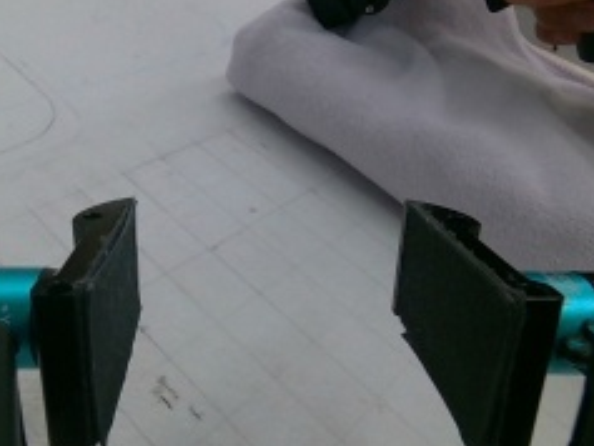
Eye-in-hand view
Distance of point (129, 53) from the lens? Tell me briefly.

Point (129, 53) appears at a camera distance of 10.5 inches.

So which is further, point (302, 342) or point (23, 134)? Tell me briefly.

Of point (302, 342) and point (23, 134), the more distant from the viewpoint is point (23, 134).

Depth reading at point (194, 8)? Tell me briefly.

The camera is separated from point (194, 8) by 13.1 inches.

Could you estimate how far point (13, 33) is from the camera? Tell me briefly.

Point (13, 33) is at a depth of 9.9 inches.

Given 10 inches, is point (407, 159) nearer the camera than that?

yep

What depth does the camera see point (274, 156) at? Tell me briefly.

From the viewpoint of this photo, point (274, 156) is 9.3 inches away.

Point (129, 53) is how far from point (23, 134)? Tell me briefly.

Point (23, 134) and point (129, 53) sit about 3.5 inches from each other.

